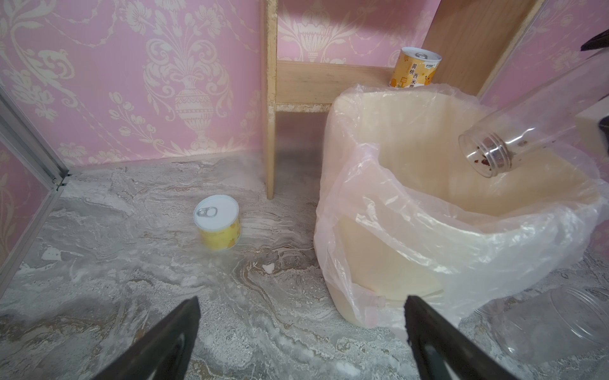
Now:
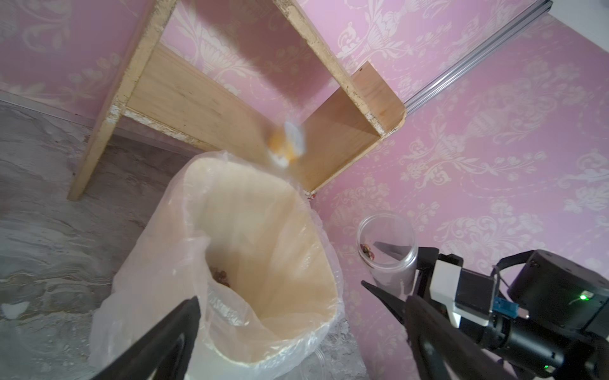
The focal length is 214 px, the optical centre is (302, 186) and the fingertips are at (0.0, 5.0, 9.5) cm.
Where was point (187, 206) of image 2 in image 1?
[347, 124]
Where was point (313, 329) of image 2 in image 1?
[568, 209]
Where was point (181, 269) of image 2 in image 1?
[366, 163]
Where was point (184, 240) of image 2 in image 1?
[357, 146]
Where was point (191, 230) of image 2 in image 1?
[359, 140]
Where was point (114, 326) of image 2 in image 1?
[330, 245]
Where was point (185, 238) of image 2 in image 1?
[357, 145]
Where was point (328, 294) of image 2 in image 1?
[568, 182]
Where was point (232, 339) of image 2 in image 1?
[447, 217]
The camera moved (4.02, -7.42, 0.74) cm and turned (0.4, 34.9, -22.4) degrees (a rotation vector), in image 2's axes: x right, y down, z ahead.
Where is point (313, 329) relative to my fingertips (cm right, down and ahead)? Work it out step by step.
Match in image 1: (568, 209)
Lens distortion: small, but non-square pixels can throw off triangulation
Depth ≈ 22.5 cm
Right of the camera ≈ 1.2 cm
Down from the camera ≈ 14.1 cm
From the fingertips = (right, down, depth) - fingertips = (1.2, 14.1, 22.5) - (0.0, 5.0, 9.5) = (1.2, 9.1, 13.0) cm
Between the fingers? no
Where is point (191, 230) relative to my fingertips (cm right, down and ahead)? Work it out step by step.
Match in image 1: (359, 140)
Lens distortion: small
Corrected for the turn = (359, 140) rotated by (-0.4, -34.9, 22.4) degrees = (241, 141)
Disparity in y = 141 - 230 = -89 px
Pixels from centre = 141 - 186 = -45 px
Depth = (focal length × move down - pixels from centre × move ahead) / disparity = (214 × (-7.42) - (-45) × 0.74) / (-89) = (-1587.88 - (-33.3)) / (-89) = -1554.58 / (-89) = 17.5 cm
Right of the camera ≈ -9.1 cm
Down from the camera ≈ 3.4 cm
From the fingertips = (right, down, depth) - fingertips = (-9.1, 3.4, 17.5) - (0.0, 5.0, 9.5) = (-9.1, -1.6, 8.0) cm
Between the fingers? no
